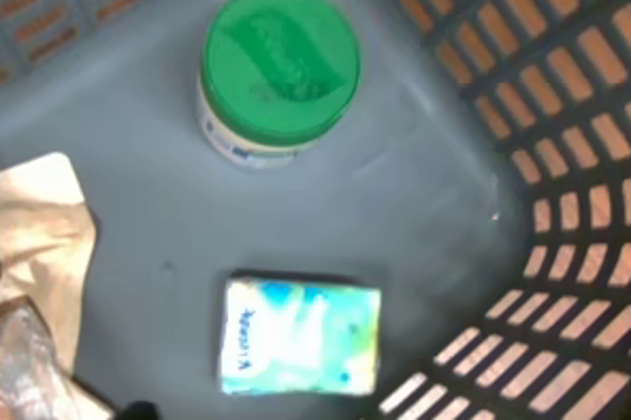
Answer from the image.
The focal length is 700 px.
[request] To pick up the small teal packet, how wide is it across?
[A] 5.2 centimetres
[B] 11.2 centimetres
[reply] A
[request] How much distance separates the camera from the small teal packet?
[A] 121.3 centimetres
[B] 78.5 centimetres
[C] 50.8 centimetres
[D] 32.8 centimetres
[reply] D
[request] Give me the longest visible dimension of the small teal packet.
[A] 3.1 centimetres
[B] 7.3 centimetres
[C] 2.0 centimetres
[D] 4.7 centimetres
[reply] B
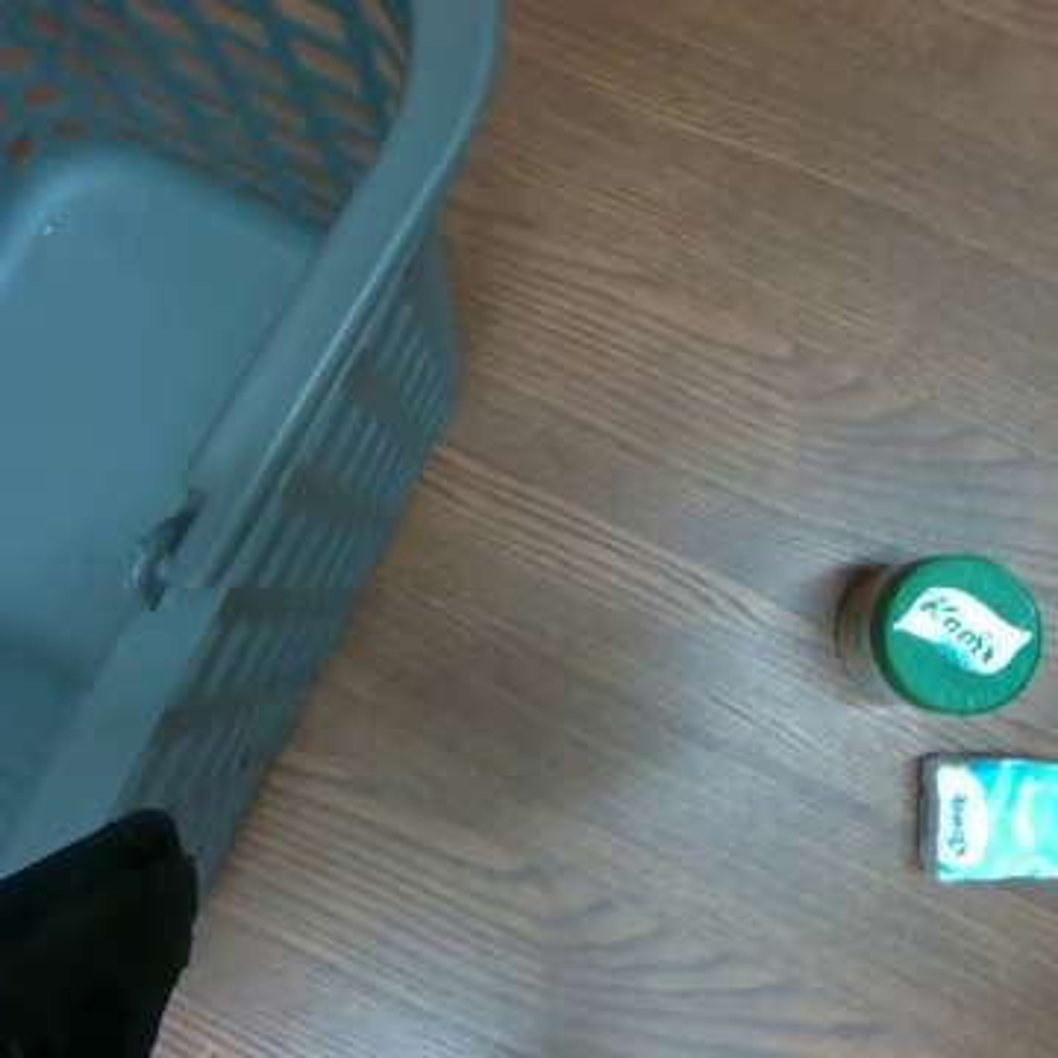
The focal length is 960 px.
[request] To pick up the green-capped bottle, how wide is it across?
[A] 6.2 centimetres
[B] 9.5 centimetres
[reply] A
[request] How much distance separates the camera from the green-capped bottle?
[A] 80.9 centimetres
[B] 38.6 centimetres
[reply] B
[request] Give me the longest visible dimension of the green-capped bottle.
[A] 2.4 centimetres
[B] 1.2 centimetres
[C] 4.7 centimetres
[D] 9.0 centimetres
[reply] D
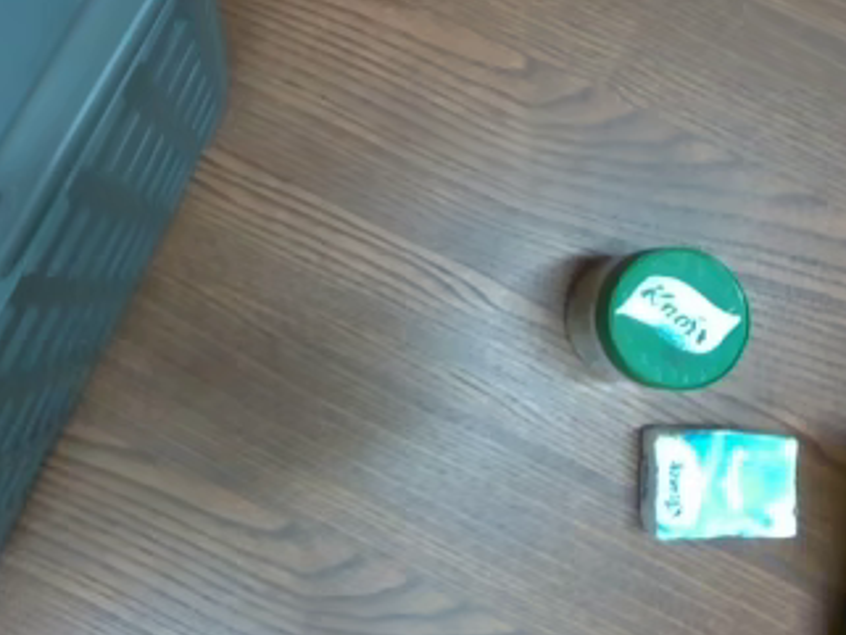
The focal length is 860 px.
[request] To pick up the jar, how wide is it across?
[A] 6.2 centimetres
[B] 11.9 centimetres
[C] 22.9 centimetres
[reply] A
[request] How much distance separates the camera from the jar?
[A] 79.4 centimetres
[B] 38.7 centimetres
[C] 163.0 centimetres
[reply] B
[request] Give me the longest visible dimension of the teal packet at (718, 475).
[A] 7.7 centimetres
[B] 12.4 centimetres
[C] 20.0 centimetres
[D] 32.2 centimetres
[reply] A
